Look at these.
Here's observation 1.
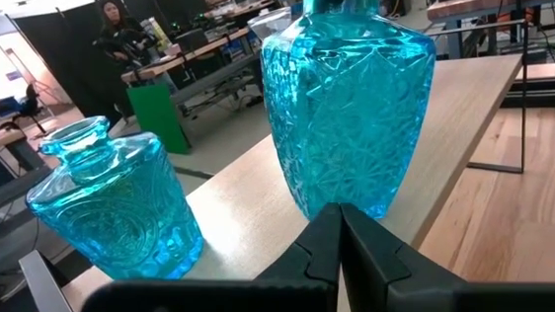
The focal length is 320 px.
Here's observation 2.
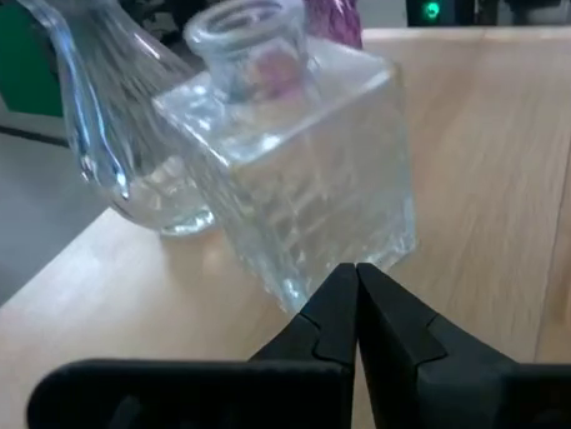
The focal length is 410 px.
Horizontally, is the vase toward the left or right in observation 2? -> left
